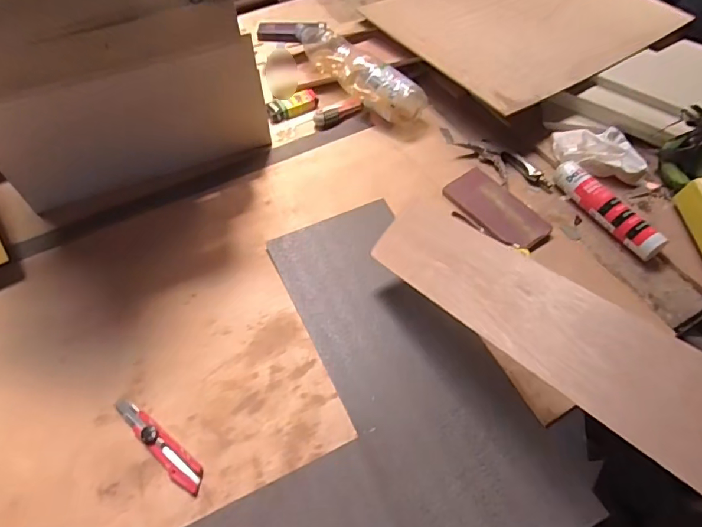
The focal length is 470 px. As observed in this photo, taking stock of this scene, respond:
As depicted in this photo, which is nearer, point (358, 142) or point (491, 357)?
point (491, 357)

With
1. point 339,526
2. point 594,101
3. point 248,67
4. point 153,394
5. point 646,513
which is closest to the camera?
point 339,526

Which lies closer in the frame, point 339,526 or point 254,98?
point 339,526

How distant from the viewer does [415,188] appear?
2.919 feet

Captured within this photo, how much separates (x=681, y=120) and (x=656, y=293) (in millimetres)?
337

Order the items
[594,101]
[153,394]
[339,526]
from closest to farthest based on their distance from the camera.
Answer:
1. [339,526]
2. [153,394]
3. [594,101]

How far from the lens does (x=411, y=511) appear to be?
591 mm

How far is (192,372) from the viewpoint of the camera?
2.281 feet

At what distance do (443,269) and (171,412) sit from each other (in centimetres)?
43.0

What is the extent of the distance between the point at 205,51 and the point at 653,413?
78.1 cm

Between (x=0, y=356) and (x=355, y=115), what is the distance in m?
0.765

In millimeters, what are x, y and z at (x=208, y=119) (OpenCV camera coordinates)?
(-274, -278, 905)

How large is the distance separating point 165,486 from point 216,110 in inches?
25.39

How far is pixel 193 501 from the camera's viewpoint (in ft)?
1.966

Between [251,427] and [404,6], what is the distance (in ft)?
3.292

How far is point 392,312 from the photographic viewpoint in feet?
2.457

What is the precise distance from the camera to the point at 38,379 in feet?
2.277

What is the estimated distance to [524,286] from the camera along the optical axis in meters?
0.574

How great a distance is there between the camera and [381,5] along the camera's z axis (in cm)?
114.7

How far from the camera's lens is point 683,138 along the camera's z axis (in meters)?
0.856

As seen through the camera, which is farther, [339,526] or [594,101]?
[594,101]

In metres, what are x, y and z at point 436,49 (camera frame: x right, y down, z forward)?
(0.188, -0.473, 1.041)

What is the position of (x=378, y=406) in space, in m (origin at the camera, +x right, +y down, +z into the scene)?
(0.039, 0.203, 0.667)
